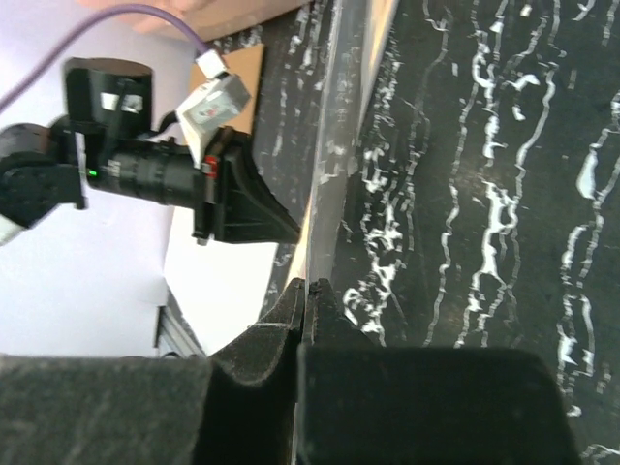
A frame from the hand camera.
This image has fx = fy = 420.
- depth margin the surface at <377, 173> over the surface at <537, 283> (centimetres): 12.7
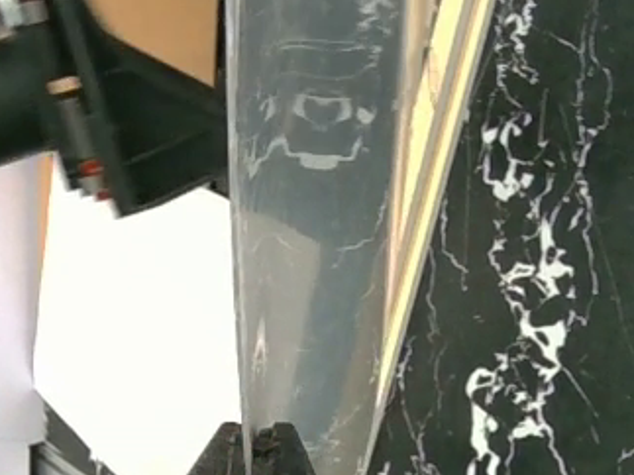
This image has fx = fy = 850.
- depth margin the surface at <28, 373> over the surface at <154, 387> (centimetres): 17.8
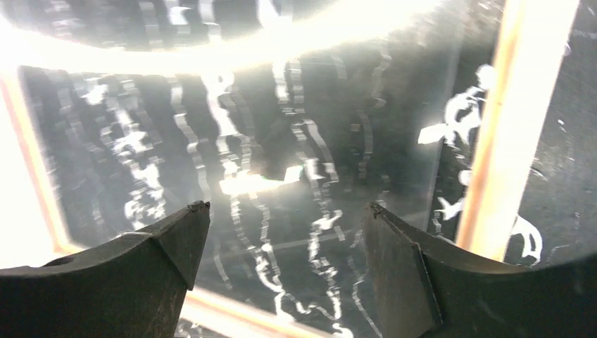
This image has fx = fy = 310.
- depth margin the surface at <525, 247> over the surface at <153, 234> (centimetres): 6.8
